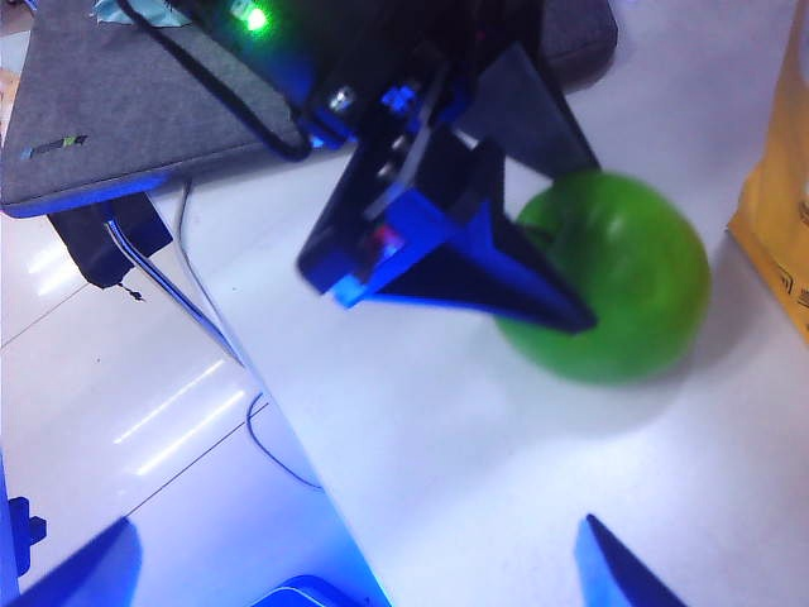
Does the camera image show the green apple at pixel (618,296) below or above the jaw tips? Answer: above
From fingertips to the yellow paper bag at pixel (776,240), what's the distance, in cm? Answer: 19.4 cm
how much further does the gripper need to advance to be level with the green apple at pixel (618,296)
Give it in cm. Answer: 11.2 cm
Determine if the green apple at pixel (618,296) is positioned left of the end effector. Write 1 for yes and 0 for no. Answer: 0
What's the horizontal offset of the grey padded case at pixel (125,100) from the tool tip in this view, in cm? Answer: left: 19.2 cm
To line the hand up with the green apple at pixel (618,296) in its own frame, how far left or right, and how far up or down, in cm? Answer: right: 7.9 cm and down: 2.2 cm
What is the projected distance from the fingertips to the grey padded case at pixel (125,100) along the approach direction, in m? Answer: 0.338 m
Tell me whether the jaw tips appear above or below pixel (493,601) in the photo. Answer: above
